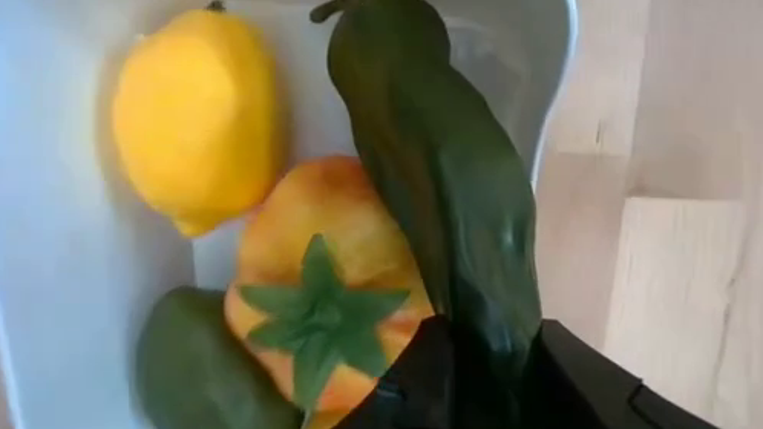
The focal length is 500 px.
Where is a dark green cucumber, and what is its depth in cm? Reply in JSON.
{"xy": [440, 186], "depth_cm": 10.0}
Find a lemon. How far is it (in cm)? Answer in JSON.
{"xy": [195, 114], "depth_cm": 14.2}
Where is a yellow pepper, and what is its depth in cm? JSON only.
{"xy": [327, 313], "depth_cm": 13.1}
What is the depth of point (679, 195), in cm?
18.3
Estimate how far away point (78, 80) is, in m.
0.14
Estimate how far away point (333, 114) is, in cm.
18.3
